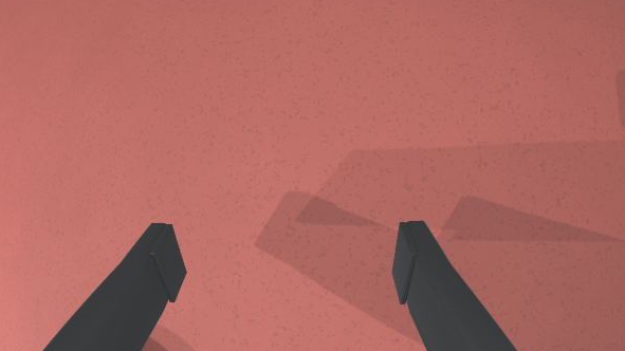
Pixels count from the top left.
Q: Okay, the surface at (131, 6) versus the surface at (558, 49): which one's closer to the camera? Answer in a sentence.
A: Pretty sure it's the surface at (558, 49).
Q: Give me the range from the camera to the surface at (267, 280). (in cm) Round it. Tell me briefly.
A: Estimated at 12 centimeters.
Q: What's the distance from my viewpoint to the surface at (265, 302) in cm? Round it. Tell me briefly.
A: Looks like 12 centimeters.
Q: Camera distance of the surface at (65, 291) in cm? Round it. Answer in a sentence.
A: That's 14 centimeters.
Q: Is the surface at (405, 122) more than 5.3 centimeters from where the picture was taken? Return a boolean.
A: True
Q: What distance is there between the surface at (131, 6) and the surface at (405, 122) in cm? Round it. Tell me briefly.
A: Close to 18 centimeters.
Q: So how far away from us is the surface at (580, 15) in this picture in cm? Round it. Tell me briefly.
A: Close to 12 centimeters.
